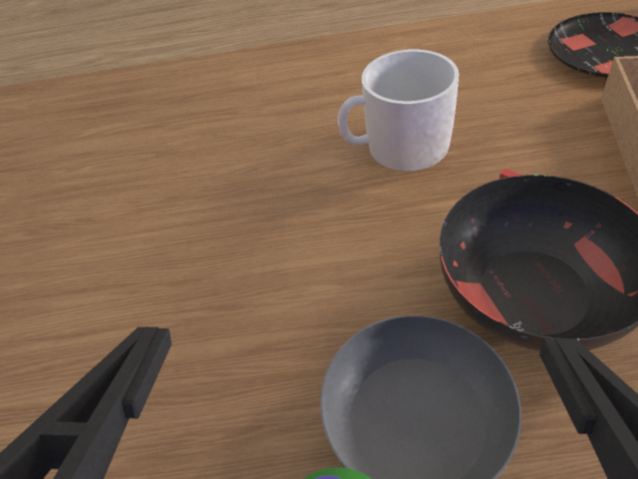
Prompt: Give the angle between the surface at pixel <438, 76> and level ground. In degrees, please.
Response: 89 deg

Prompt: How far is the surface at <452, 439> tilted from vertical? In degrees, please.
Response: 90 deg

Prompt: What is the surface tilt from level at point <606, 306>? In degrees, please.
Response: 37 deg

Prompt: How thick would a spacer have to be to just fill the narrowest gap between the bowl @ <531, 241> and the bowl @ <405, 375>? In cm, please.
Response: 1 centimetre

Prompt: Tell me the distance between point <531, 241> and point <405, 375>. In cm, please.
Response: 18 centimetres

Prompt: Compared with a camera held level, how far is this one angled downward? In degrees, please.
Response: 49 deg

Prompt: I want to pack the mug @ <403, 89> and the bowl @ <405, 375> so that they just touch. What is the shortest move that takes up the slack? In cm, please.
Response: 21 centimetres

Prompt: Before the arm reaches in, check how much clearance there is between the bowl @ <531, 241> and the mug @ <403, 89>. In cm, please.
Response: 10 centimetres

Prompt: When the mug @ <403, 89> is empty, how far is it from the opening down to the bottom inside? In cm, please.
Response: 9 centimetres

